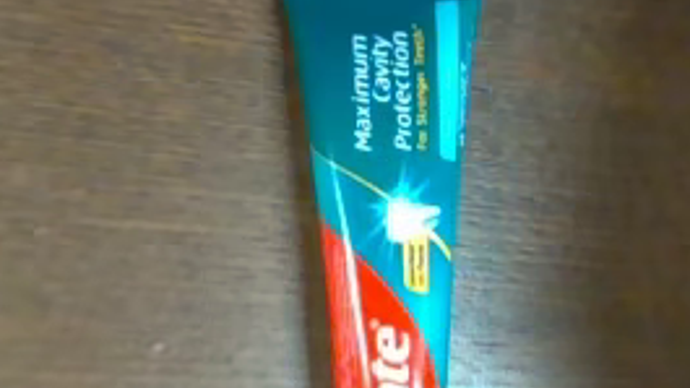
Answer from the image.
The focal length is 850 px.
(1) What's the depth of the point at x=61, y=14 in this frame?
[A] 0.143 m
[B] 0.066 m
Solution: [A] 0.143 m
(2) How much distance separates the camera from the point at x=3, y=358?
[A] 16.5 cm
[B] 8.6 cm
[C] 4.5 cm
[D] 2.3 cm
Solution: [A] 16.5 cm
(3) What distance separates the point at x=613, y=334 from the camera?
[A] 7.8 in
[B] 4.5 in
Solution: [A] 7.8 in
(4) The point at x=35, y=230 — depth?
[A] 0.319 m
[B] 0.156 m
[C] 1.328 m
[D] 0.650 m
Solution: [B] 0.156 m
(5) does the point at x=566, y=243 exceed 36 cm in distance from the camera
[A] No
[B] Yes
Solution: [A] No
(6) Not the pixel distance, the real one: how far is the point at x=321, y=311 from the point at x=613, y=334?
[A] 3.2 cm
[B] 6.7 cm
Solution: [B] 6.7 cm
